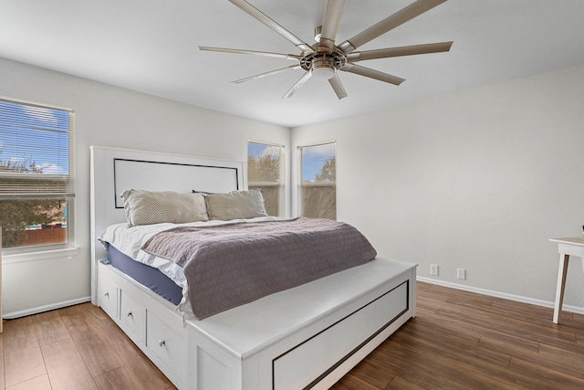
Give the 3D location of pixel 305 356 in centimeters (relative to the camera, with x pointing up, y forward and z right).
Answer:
(-86, 154, 7)

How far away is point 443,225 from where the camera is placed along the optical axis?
11.6 feet

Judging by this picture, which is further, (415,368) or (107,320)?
(107,320)

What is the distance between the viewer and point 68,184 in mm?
2951

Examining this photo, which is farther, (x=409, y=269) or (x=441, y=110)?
(x=441, y=110)

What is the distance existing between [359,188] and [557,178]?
7.17ft

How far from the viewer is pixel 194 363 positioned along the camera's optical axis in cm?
150

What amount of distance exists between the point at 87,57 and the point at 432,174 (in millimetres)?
3843

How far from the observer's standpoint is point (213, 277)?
1.63m

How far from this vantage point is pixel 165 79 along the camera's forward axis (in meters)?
3.03

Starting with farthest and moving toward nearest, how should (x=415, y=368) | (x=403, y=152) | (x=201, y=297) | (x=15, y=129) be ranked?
(x=403, y=152)
(x=15, y=129)
(x=415, y=368)
(x=201, y=297)

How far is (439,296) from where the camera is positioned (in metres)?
3.17

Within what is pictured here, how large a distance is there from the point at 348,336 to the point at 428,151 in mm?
2688

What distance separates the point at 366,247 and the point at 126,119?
2.99 m

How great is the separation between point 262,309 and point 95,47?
2448mm

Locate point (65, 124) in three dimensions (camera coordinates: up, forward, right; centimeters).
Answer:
(71, 293, -230)

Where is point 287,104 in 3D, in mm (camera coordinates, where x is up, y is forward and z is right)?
(1210, 3875, -55)

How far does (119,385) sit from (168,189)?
2.23 meters

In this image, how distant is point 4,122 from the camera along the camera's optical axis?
261 cm

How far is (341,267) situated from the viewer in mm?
2393

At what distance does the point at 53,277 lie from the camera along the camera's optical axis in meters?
2.83

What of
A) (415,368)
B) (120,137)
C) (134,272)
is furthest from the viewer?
(120,137)

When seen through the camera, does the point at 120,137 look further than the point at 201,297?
Yes
